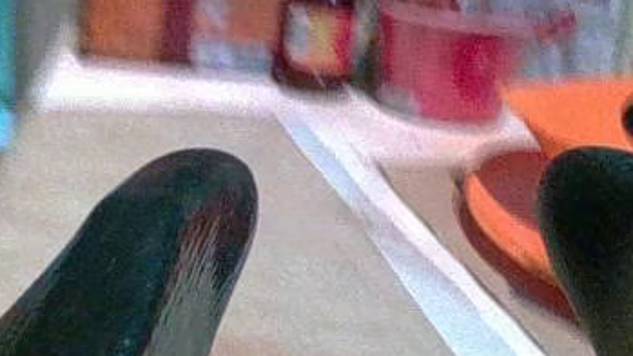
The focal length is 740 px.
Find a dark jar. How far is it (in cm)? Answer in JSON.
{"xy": [318, 31], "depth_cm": 56.8}
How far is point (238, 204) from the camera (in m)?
0.095
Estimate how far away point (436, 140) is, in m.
0.517
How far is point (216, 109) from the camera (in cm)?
50.5
